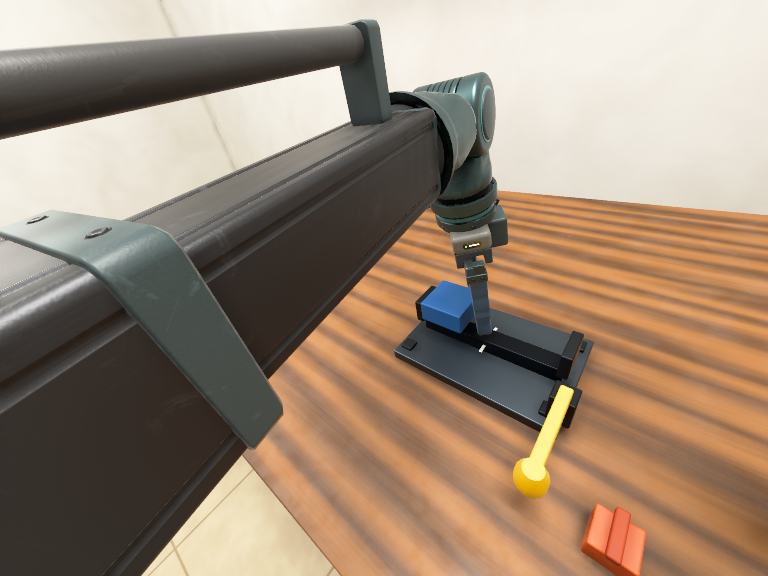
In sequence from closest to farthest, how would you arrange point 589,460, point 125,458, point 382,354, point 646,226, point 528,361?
point 125,458, point 589,460, point 528,361, point 382,354, point 646,226

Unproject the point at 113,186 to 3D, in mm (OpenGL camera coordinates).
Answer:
(-2257, 847, -2584)

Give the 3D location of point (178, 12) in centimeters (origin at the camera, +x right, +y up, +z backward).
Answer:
(-161.0, 215.9, -242.7)

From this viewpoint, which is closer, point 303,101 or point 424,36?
point 424,36

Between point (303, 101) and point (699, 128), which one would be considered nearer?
point (699, 128)

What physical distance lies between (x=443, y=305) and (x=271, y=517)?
1135 millimetres

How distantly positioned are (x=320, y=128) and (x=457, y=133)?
2234 millimetres

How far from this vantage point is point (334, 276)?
13.0cm

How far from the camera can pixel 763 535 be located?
248 mm

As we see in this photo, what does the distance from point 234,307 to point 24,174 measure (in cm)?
338.9

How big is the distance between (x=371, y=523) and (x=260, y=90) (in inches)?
110.35

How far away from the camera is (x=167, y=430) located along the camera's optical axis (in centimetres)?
7.4

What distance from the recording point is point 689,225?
0.590 metres

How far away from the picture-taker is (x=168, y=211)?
106mm

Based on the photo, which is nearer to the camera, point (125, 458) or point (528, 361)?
point (125, 458)

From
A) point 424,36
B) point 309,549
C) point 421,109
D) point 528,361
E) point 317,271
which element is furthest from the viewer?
point 424,36

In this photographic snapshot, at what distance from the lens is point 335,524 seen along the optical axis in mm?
305

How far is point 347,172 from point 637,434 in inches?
15.53

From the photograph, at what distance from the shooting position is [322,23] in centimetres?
168.8

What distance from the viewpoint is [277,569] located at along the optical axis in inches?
38.07

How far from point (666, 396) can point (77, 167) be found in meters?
3.541

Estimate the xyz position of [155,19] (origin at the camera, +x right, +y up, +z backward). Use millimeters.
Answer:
(-1843, 2166, -2499)

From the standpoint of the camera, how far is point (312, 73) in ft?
6.309
